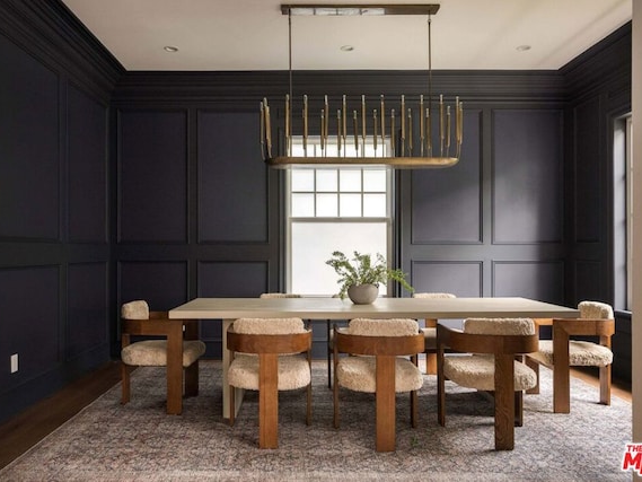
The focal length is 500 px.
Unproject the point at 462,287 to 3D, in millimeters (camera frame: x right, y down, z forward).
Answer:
(1589, 522, 5669)

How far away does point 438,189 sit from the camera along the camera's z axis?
5.67 m

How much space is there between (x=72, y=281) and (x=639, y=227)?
4456 millimetres

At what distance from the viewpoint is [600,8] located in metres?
4.10

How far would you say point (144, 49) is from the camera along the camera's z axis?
4869mm

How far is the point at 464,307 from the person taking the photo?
3685mm

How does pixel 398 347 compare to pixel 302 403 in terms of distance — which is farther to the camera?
pixel 302 403

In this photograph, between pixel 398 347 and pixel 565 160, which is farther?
pixel 565 160

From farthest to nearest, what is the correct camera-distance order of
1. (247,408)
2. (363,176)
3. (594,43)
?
1. (363,176)
2. (594,43)
3. (247,408)

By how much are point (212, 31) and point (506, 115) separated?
10.9ft

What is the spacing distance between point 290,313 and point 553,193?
376cm

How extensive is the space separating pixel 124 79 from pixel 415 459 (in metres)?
4.85

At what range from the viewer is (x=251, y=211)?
561 centimetres

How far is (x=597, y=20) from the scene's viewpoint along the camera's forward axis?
4.33 meters

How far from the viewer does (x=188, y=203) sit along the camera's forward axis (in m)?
5.59

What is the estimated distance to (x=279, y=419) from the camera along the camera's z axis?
138 inches

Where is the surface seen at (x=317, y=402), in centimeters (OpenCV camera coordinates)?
(-3, 126, 390)

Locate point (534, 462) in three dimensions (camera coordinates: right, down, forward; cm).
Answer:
(121, 125, 285)

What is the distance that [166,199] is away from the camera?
18.3 ft

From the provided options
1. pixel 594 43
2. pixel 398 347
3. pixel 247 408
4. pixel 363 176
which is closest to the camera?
pixel 398 347

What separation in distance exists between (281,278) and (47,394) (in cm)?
250

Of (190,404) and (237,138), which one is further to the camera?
(237,138)

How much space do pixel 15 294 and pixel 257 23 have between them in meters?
2.90
